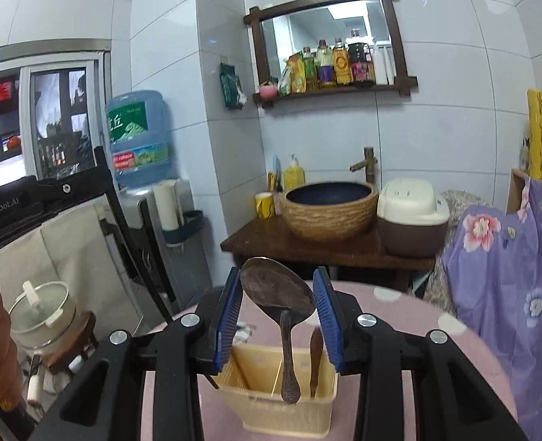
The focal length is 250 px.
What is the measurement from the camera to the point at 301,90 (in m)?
0.97

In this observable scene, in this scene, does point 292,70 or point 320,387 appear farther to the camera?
point 292,70

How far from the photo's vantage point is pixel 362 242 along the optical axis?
805 mm

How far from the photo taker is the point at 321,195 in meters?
1.07

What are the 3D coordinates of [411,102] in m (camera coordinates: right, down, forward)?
(0.613, -0.513, 0.856)

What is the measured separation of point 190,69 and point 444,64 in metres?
1.09

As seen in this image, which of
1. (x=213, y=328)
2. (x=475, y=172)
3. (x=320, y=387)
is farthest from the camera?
(x=475, y=172)

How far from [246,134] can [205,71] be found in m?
0.38

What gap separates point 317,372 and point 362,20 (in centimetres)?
127.6

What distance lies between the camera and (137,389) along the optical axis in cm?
5.3

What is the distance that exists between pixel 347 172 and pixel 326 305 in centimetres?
110.9

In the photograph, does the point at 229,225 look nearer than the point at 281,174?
Yes

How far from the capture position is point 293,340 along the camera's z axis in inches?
18.38

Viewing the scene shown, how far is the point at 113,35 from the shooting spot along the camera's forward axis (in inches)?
31.54

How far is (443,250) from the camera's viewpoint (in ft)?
2.07

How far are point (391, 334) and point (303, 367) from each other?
10.17 inches

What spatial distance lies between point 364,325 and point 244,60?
4.227 feet

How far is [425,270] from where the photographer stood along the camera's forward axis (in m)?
0.67

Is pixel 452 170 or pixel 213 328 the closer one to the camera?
pixel 213 328

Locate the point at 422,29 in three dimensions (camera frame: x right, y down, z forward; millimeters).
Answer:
(667, -837, 678)

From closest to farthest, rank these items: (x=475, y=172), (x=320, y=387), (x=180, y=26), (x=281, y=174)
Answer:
(x=320, y=387) → (x=180, y=26) → (x=475, y=172) → (x=281, y=174)

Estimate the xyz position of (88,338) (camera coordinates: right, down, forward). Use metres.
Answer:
(-0.517, 0.338, 0.493)

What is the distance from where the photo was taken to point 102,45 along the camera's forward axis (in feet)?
2.52
